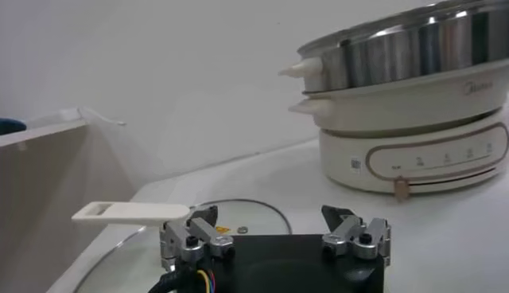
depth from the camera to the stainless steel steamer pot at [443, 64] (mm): 284
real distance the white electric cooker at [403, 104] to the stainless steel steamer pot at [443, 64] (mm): 56
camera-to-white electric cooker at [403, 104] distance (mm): 303
